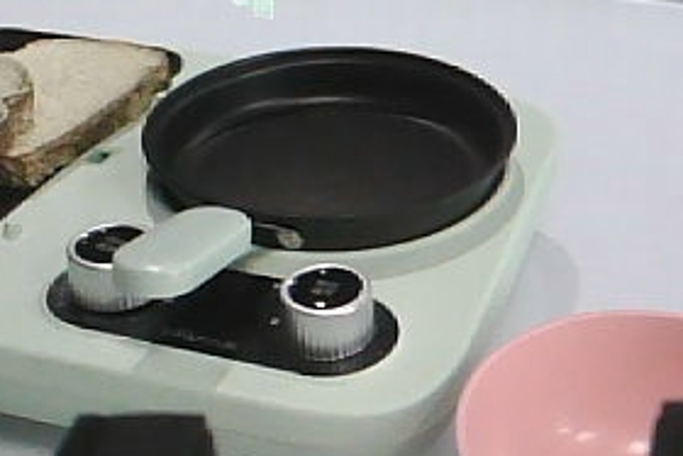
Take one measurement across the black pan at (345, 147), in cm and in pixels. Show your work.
True size: about 15.8 cm
Opposite edges: (145, 149), (511, 149)
Size in the image = 511 - 145 = 366 px
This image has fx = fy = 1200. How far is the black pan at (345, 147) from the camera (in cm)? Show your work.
Distance from the camera = focal length * true size / size in the image = 1200 * 15.8 / 366 = 51.8 cm
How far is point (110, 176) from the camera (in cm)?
52.7
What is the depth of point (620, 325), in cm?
43.6
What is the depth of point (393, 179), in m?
0.532
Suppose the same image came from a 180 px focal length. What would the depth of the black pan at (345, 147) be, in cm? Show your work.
Distance from the camera = focal length * true size / size in the image = 180 * 15.8 / 366 = 7.8 cm
